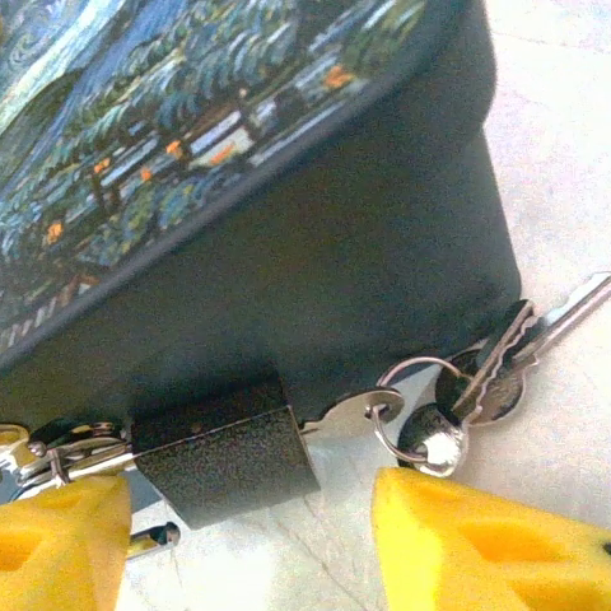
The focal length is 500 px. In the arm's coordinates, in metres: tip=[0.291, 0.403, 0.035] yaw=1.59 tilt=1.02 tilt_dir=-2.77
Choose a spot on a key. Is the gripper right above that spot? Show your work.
Key: at (505, 388)
Going straight down, the gripper lands at: (249, 495)
Error right in the picture ≈ 0.045 m
Error up in the picture ≈ 0.017 m
Picture right, in the arm's axes = (cos(yaw), sin(yaw)) = (cos(1.59), sin(1.59)) = (-0.019, 1.000)
Picture up, in the arm's axes = (-sin(yaw), cos(yaw)) = (-1.000, -0.019)
Move = error right * picture right + error up * picture up = 0.045 * (-0.019, 1.000) + 0.017 * (-1.000, -0.019) = (-0.018, 0.045) m
Target = tip + move = (0.291, 0.403) + (-0.018, 0.045) = (0.273, 0.448) m
Distance to move = sqrt((-0.018)^2 + 0.045^2) = 0.048 m
Lined up (within 0.02 m)? 0.048 >= 0.02, so no
